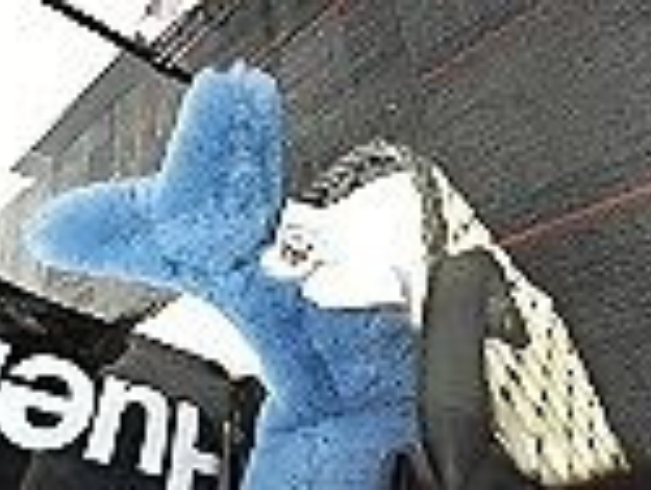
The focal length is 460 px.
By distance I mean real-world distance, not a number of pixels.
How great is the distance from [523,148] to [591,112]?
115 millimetres

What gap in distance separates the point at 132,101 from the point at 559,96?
5.320 feet

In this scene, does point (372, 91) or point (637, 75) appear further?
point (372, 91)

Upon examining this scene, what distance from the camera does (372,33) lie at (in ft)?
3.485

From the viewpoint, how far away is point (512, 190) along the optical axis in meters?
0.756

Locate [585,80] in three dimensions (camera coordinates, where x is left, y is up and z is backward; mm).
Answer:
(-427, 270, -716)

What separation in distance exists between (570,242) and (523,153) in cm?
17.7

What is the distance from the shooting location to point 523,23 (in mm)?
812

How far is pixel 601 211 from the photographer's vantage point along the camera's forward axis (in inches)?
25.87

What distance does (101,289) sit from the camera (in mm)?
1587

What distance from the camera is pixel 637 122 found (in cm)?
65.1

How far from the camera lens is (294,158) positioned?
1.139m

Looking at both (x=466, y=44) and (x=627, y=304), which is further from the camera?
(x=466, y=44)

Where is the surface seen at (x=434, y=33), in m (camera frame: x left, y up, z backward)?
(-0.230, 0.442, -0.938)

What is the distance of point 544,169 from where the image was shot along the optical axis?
72.8 centimetres

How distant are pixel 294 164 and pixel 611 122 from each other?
694 mm
